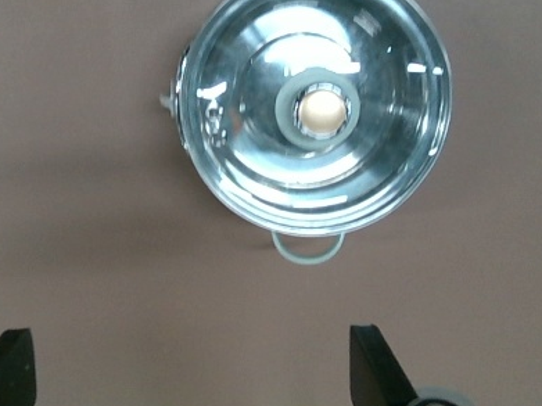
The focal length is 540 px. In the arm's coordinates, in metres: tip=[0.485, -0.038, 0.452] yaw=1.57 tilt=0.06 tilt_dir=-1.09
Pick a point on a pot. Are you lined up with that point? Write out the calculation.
Pot: pixel (315, 115)
Where the gripper would land: (232, 146)
Error right in the image ≈ 0.069 m
Error up in the image ≈ 0.041 m
Image right, in the arm's axes = (cos(yaw), sin(yaw)) = (cos(1.57), sin(1.57)) = (0.001, 1.000)
Image up, in the arm's axes = (-sin(yaw), cos(yaw)) = (-1.000, 0.001)
Move = error right * image right + error up * image up = 0.069 * (0.001, 1.000) + 0.041 * (-1.000, 0.001) = (-0.041, 0.069) m
Target = tip + move = (0.485, -0.038) + (-0.041, 0.069) = (0.444, 0.031) m
Length of the move = sqrt((-0.041)^2 + 0.069^2) = 0.080 m
Lined up (within 0.02 m)? 0.080 >= 0.02, so no
